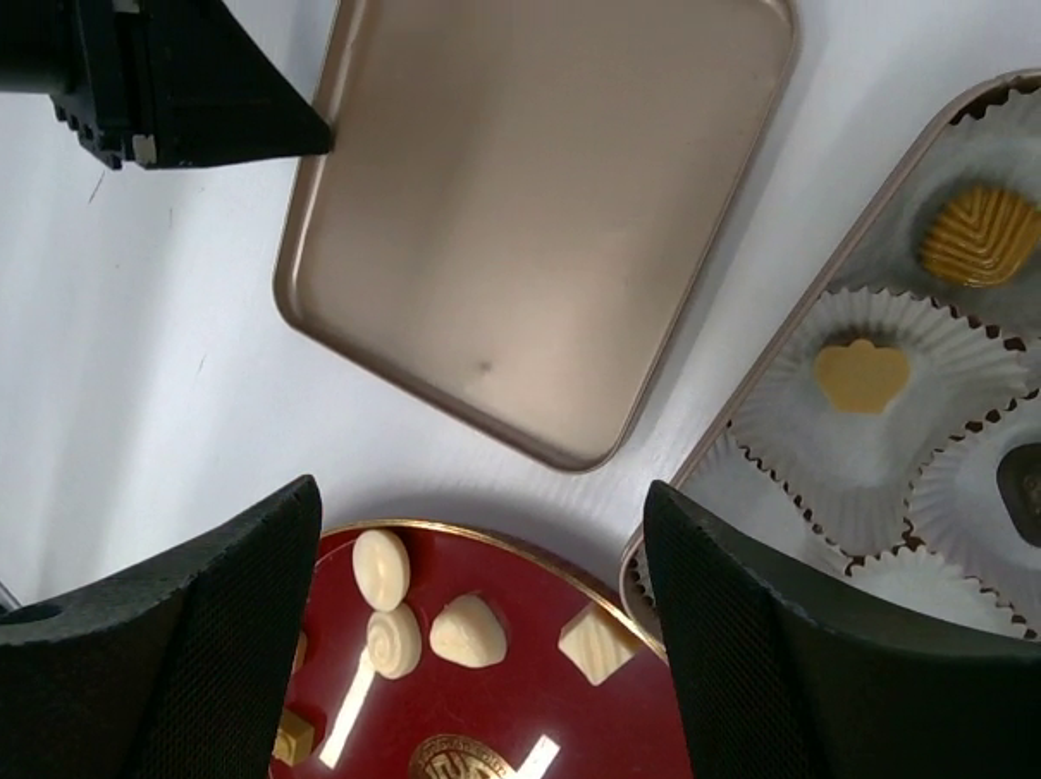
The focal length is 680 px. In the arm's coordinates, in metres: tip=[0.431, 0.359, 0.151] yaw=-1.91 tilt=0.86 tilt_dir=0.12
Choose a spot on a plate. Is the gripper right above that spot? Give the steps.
Plate: at (628, 757)
Going straight down, the gripper lands at: (635, 423)
Offset right in the picture ≈ 0.002 m
Offset up in the picture ≈ -0.144 m
Picture right, in the arm's axes = (cos(yaw), sin(yaw)) = (cos(-1.91), sin(-1.91)) = (-0.333, -0.943)
Picture up, in the arm's axes = (-sin(yaw), cos(yaw)) = (0.943, -0.333)
Move = offset right × picture right + offset up × picture up = 0.002 × (-0.333, -0.943) + (-0.144) × (0.943, -0.333) = (-0.136, 0.046) m
Goal = tip + move = (0.431, 0.359) + (-0.136, 0.046) = (0.295, 0.405) m
Distance to move = √((-0.136)² + 0.046²) = 0.144 m
Lined up (within 0.02 m)? 0.144 ≥ 0.02, so no
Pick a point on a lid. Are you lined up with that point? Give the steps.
Lid: at (542, 208)
Going straight down, the gripper lands at: (635, 423)
Offset right in the picture ≈ -0.039 m
Offset up in the picture ≈ 0.083 m
Picture right, in the arm's axes = (cos(yaw), sin(yaw)) = (cos(-1.91), sin(-1.91)) = (-0.333, -0.943)
Picture up, in the arm's axes = (-sin(yaw), cos(yaw)) = (0.943, -0.333)
Move = offset right × picture right + offset up × picture up = -0.039 × (-0.333, -0.943) + 0.083 × (0.943, -0.333) = (0.091, 0.009) m
Goal = tip + move = (0.431, 0.359) + (0.091, 0.009) = (0.522, 0.368) m
Distance to move = √(0.091² + 0.009²) = 0.091 m
Lined up (within 0.02 m)? 0.091 ≥ 0.02, so no
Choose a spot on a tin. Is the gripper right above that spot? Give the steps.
Tin: at (957, 549)
Going straight down, the gripper lands at: (635, 423)
Offset right in the picture ≈ 0.105 m
Offset up in the picture ≈ -0.028 m
Picture right, in the arm's axes = (cos(yaw), sin(yaw)) = (cos(-1.91), sin(-1.91)) = (-0.333, -0.943)
Picture up, in the arm's axes = (-sin(yaw), cos(yaw)) = (0.943, -0.333)
Move = offset right × picture right + offset up × picture up = 0.105 × (-0.333, -0.943) + (-0.028) × (0.943, -0.333) = (-0.061, -0.090) m
Goal = tip + move = (0.431, 0.359) + (-0.061, -0.090) = (0.370, 0.269) m
Distance to move = √((-0.061)² + (-0.090)²) = 0.109 m
Lined up (within 0.02 m)? 0.109 ≥ 0.02, so no
